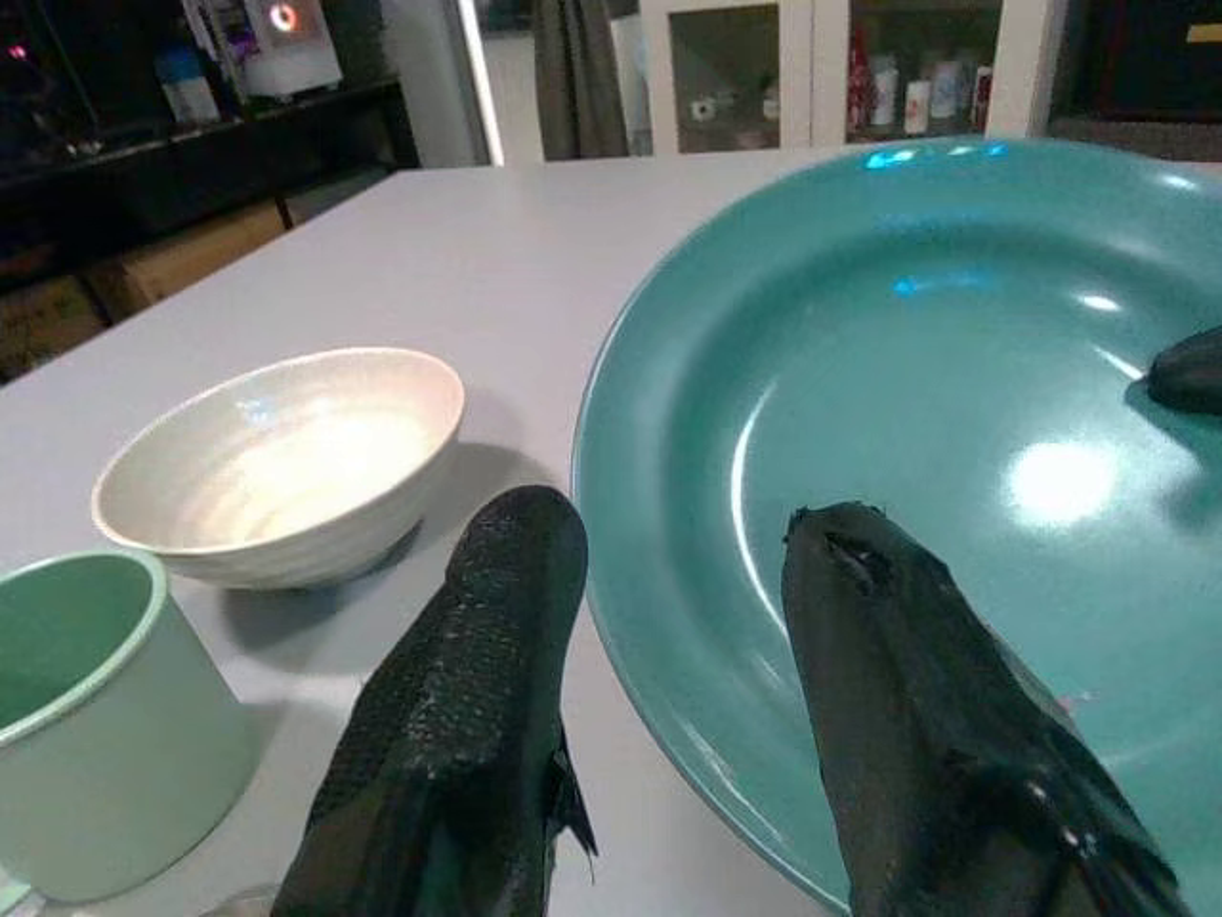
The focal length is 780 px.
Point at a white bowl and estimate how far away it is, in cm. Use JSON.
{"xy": [277, 482], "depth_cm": 37.2}
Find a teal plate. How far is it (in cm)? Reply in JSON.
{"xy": [913, 333], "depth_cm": 20.2}
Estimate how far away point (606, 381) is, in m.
0.190
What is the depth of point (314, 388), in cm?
39.0
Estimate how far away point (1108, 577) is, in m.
0.170
